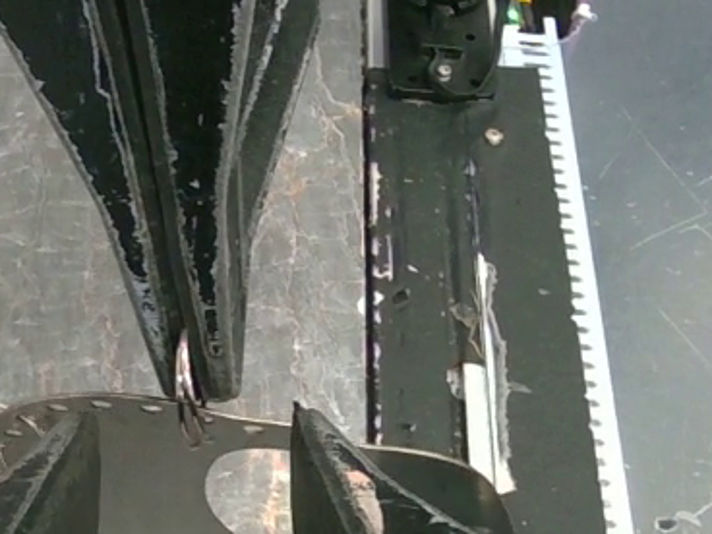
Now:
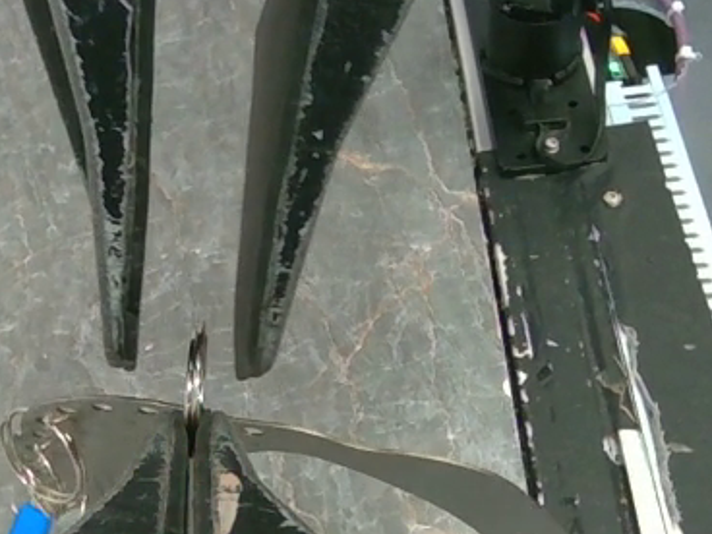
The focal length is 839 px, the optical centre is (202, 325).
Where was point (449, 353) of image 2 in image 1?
[309, 262]
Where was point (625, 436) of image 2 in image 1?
[470, 370]
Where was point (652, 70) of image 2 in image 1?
[549, 22]
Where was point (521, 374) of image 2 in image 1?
[377, 295]
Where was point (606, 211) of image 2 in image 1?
[485, 148]
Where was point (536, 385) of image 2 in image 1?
[391, 308]
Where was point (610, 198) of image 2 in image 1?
[491, 135]
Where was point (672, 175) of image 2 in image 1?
[552, 125]
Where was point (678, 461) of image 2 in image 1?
[515, 400]
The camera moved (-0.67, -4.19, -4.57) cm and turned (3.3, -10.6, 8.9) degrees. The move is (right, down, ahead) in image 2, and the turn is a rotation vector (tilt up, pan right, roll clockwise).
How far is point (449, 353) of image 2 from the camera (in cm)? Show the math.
In image 1: (309, 262)
Lens distortion: small
Corrected for the turn = (309, 262) rotated by (-3.3, 10.6, -8.9) degrees = (463, 280)
Shift in y = 280 - 353 = -73 px
Pixels from centre = 280 - 325 = -45 px
Depth = (focal length · move down - pixels from centre · move ahead) / shift = (839 · (-4.19) - (-45) · (-4.57)) / (-73) = (-3515.41 - 205.65) / (-73) = -3721.06 / (-73) = 51.0 cm
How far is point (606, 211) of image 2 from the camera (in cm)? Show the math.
In image 1: (485, 148)
Lens distortion: small
Corrected for the turn = (485, 148) rotated by (-3.3, 10.6, -8.9) degrees = (636, 129)
Shift in y = 129 - 211 = -82 px
Pixels from centre = 129 - 325 = -196 px
Depth = (focal length · move down - pixels from centre · move ahead) / shift = (839 · (-4.19) - (-196) · (-4.57)) / (-82) = (-3515.41 - 895.72) / (-82) = -4411.13 / (-82) = 53.8 cm
